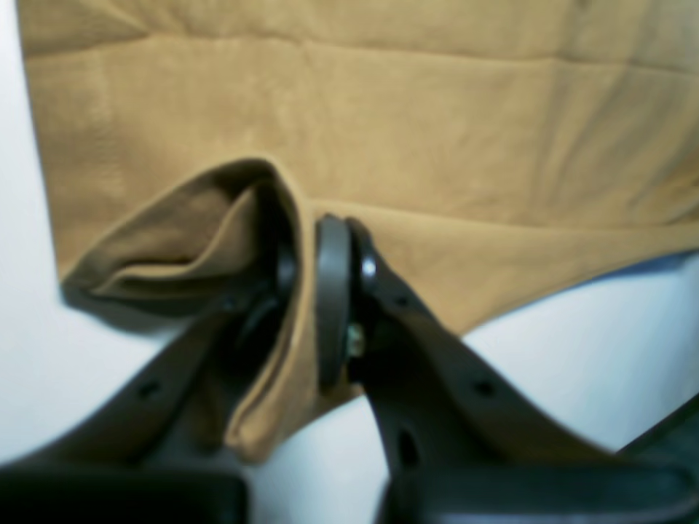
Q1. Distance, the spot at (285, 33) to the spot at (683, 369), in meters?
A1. 0.379 meters

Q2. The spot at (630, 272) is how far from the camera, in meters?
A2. 0.268 meters

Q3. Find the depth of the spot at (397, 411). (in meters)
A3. 0.083 meters

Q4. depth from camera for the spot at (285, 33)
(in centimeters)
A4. 14.1 centimeters

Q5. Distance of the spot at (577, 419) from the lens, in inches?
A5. 10.4 inches

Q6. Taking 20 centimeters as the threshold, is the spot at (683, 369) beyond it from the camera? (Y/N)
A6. Y

